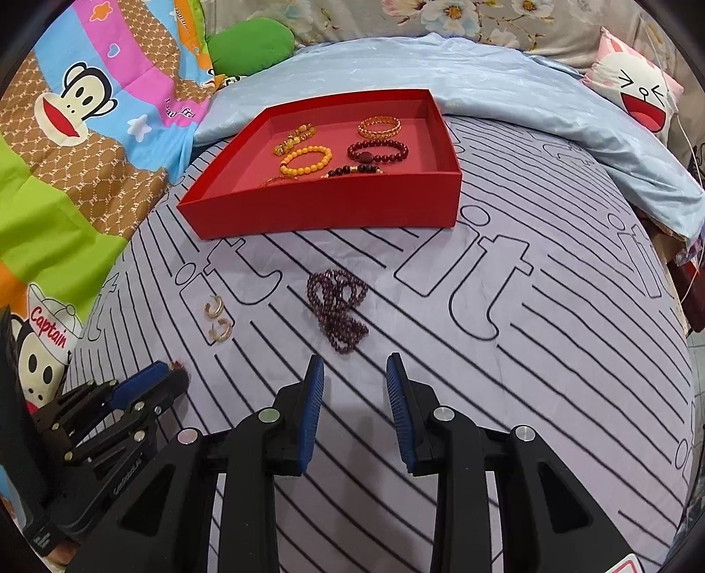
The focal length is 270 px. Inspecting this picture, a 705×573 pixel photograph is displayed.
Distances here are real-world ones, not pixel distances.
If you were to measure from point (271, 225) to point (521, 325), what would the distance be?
0.684 ft

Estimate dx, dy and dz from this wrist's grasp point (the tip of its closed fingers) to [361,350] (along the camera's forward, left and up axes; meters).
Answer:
(0.035, -0.004, 0.004)

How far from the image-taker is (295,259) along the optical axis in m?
0.211

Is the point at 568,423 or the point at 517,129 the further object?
the point at 517,129

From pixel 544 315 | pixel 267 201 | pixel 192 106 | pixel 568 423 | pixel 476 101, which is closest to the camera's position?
pixel 568 423

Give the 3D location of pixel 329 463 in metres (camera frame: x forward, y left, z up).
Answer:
(0.131, 0.013, -0.093)

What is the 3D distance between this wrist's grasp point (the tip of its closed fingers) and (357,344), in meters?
0.038

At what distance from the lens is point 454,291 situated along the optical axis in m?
0.174

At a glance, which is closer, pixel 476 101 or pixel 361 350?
pixel 361 350

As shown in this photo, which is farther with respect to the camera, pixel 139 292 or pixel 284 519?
pixel 139 292

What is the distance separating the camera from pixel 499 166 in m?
0.241

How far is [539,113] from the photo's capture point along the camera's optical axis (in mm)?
269

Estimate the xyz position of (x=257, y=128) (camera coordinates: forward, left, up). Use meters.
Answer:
(0.318, 0.138, 0.239)

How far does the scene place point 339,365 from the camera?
16.2 cm

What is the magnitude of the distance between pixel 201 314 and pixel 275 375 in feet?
0.295

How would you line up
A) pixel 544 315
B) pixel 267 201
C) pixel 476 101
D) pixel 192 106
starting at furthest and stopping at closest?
pixel 192 106
pixel 476 101
pixel 267 201
pixel 544 315

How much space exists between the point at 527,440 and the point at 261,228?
9.30 inches

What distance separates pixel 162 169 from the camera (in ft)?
1.144

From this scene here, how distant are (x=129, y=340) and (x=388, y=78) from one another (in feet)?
1.802

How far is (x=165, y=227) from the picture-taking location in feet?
0.917

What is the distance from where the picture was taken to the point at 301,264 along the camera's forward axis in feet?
0.681

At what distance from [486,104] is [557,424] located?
0.397 m

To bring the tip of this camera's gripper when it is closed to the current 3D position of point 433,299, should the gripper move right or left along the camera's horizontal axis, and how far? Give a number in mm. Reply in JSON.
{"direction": "right", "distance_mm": 51}

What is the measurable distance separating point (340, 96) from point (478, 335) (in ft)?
1.172

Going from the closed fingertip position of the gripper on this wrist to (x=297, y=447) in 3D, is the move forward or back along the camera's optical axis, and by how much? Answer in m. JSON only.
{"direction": "back", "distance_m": 0.060}

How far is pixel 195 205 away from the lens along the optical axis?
0.203 meters

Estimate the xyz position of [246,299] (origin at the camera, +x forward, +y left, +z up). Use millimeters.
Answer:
(199, 82, -2)
